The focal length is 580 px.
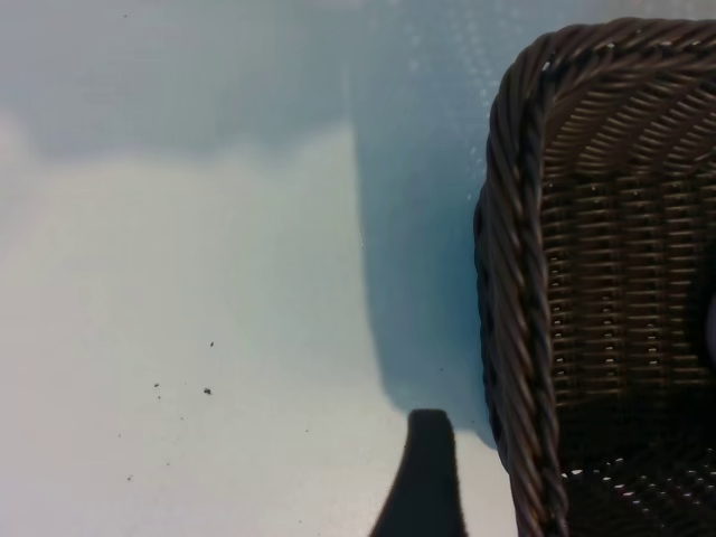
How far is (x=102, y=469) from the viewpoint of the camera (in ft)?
0.872

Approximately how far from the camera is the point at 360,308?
297 mm

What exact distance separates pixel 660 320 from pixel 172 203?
0.271 metres

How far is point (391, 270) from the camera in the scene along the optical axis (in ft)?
0.987

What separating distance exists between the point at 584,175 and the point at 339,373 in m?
0.168

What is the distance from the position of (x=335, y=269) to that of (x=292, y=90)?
92 millimetres

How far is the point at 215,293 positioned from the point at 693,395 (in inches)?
10.72

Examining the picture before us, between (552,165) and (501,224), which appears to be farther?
(552,165)

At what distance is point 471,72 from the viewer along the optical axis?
0.313 metres

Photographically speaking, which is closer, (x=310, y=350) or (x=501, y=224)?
(x=501, y=224)

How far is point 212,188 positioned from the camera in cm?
28.0

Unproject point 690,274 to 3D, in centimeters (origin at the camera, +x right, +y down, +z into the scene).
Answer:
(18.5, 1.2, 33.2)

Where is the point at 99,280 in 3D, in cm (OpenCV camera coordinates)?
(-12.2, 1.2, 26.7)

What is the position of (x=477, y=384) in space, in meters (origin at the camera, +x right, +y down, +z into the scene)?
(0.060, 0.070, 0.311)

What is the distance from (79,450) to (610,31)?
0.283m

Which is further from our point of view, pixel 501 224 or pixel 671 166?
pixel 671 166

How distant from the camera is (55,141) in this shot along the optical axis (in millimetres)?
264

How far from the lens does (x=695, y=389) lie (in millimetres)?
334

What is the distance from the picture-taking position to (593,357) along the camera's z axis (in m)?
0.321

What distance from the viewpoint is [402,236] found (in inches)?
11.90

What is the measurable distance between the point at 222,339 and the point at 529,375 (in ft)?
0.483
